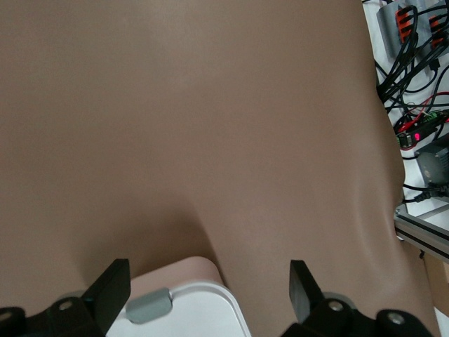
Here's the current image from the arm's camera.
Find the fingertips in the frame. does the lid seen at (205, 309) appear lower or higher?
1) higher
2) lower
2)
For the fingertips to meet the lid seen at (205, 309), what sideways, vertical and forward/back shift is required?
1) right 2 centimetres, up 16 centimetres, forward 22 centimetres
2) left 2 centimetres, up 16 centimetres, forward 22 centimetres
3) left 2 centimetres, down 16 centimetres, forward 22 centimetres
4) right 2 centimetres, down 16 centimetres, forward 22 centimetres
3)
